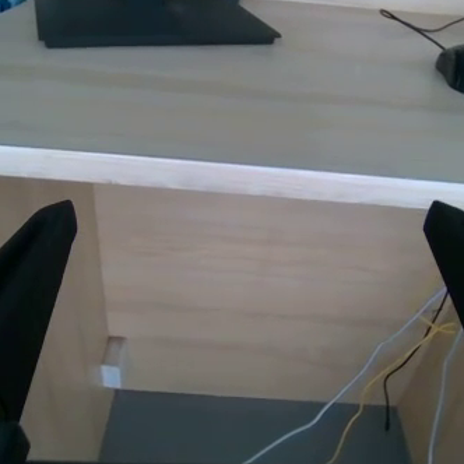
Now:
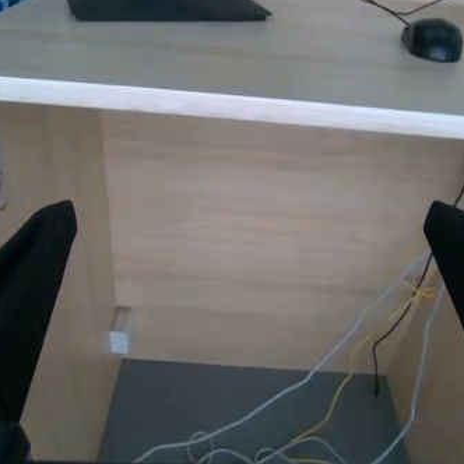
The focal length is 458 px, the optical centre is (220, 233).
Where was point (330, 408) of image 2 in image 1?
[339, 445]
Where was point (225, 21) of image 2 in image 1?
[224, 45]
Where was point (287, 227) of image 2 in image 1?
[293, 256]
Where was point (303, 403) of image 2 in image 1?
[310, 438]
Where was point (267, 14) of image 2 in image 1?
[276, 36]
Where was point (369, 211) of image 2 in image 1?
[384, 241]
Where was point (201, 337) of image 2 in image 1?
[201, 368]
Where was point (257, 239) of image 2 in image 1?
[261, 269]
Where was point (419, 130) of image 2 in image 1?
out of view
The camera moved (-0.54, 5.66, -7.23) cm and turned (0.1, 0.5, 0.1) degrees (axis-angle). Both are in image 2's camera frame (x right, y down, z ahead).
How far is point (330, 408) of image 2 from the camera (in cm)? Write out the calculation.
In image 1: (339, 445)
Lens distortion: small
Without the rotation = (339, 445) rotated by (-0.1, -0.5, -0.1) degrees = (335, 445)
Shift in y = 445 - 408 = 37 px
Pixels from centre = 445 - 233 = 212 px
Depth = (focal length × move down - pixels from centre × move ahead) / shift = (458 × 5.66 - 212 × (-7.23)) / 37 = (2592.28 - (-1532.76)) / 37 = 4125.04 / 37 = 111.5 cm
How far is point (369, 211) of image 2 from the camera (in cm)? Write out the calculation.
In image 1: (384, 241)
Lens distortion: small
Without the rotation = (384, 241) rotated by (-0.1, -0.5, -0.1) degrees = (380, 241)
Shift in y = 241 - 211 = 30 px
Pixels from centre = 241 - 233 = 8 px
Depth = (focal length × move down - pixels from centre × move ahead) / shift = (458 × 5.66 - 8 × (-7.23)) / 30 = (2592.28 - (-57.84)) / 30 = 2650.12 / 30 = 88.3 cm
